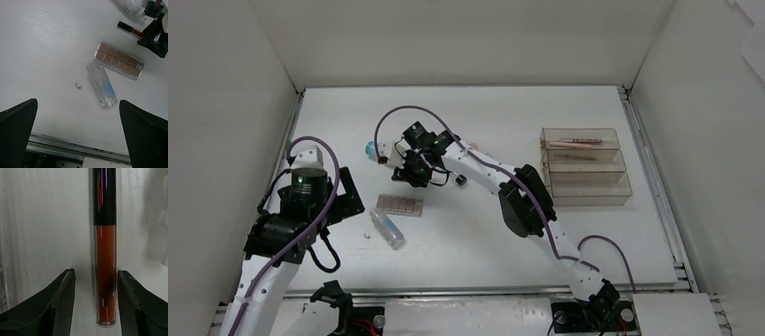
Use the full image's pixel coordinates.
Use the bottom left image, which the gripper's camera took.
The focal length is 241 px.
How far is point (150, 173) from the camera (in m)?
0.140
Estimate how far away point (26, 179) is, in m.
0.135
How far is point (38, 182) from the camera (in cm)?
13.6
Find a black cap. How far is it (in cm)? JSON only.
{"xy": [105, 190], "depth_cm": 13.1}
